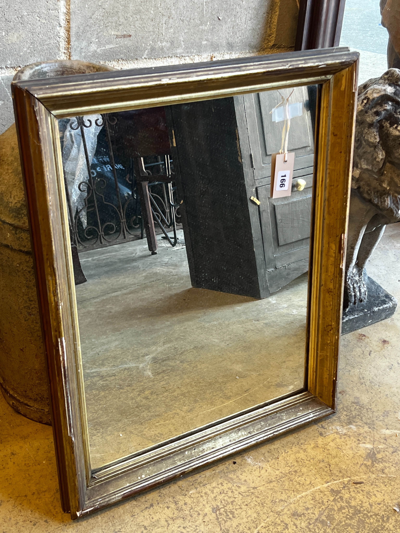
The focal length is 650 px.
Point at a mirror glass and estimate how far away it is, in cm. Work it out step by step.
Pixel: (189, 262)
Opposite edges: (154, 445), (218, 99)
Span in pixels = √((218 - 154)² + (445 - 99)²) = 352 px
Actual span ≈ 52.3 cm
Distance from the camera = focal length × actual span / span in pixels = 650 × 52.3 / 352 = 96.6 cm
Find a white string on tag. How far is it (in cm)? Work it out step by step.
Pixel: (285, 125)
Opposite edges: (285, 162), (293, 89)
Span in pixels = √((293 - 285)² + (162 - 89)²) = 73 px
Actual span ≈ 10.9 cm
Distance from the camera = focal length × actual span / span in pixels = 650 × 10.9 / 73 = 97.1 cm
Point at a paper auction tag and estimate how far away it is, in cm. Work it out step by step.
Pixel: (281, 174)
Opposite edges: (279, 197), (284, 153)
Span in pixels = √((284 - 279)² + (197 - 153)²) = 44 px
Actual span ≈ 6.6 cm
Distance from the camera = focal length × actual span / span in pixels = 650 × 6.6 / 44 = 97.5 cm
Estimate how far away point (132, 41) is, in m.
1.12
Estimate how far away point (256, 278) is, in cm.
101.5
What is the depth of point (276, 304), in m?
1.04
